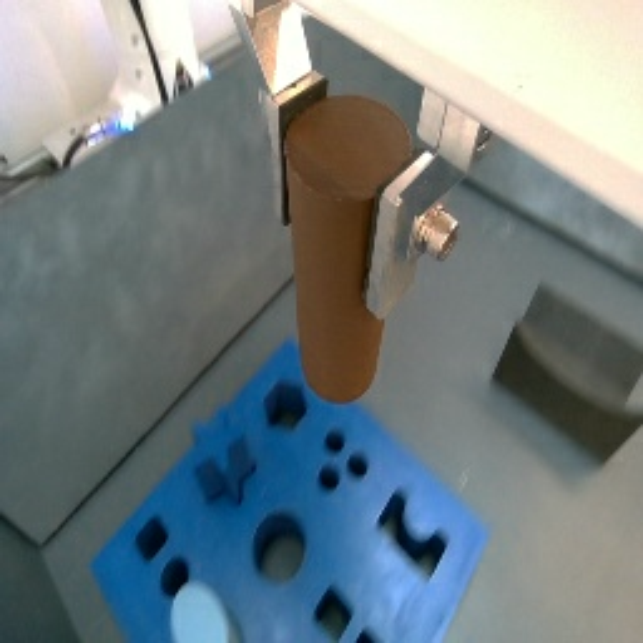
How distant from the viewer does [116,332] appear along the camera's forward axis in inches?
15.81

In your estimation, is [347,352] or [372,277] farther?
[347,352]

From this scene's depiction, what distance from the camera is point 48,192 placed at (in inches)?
14.54

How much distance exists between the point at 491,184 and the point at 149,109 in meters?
0.506

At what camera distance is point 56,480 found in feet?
1.215

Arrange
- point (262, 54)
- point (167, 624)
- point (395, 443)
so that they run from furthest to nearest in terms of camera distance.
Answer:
1. point (395, 443)
2. point (167, 624)
3. point (262, 54)

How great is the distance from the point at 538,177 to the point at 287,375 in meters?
0.428

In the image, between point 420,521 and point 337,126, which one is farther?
point 420,521

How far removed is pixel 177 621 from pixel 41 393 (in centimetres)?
22.6

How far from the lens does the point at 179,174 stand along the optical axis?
17.26 inches

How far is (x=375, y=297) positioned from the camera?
0.137 m

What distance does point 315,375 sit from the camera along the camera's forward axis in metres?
0.185

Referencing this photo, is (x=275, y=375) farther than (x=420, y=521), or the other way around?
(x=275, y=375)

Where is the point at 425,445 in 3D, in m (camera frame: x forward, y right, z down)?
(0.406, 0.115, 0.094)

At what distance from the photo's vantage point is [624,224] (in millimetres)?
504

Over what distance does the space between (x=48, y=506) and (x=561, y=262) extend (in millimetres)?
633

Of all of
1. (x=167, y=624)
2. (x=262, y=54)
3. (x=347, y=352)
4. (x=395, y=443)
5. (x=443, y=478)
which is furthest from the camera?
(x=443, y=478)

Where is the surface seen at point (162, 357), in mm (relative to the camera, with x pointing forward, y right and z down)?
(427, -165, 27)

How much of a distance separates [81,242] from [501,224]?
53.3 centimetres

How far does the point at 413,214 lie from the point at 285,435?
27.5cm

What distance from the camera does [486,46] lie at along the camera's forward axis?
0.073 meters

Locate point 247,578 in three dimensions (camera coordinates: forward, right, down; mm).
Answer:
(304, -52, 149)

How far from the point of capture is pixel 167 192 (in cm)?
43.1
